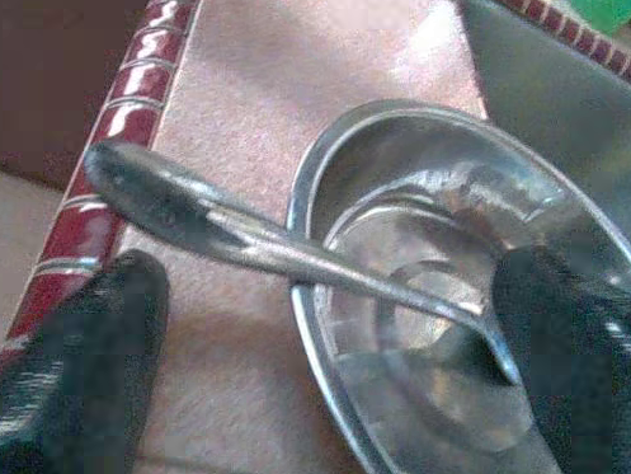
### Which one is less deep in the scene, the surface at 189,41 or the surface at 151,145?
The surface at 151,145

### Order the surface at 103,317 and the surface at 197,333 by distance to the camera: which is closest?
The surface at 103,317

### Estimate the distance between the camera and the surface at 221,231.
3.7 inches

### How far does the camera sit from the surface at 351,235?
5.9 inches

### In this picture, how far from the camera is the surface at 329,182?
5.2 inches

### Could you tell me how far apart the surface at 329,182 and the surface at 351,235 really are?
0.9 inches

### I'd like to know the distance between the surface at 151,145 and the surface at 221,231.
2.5 inches

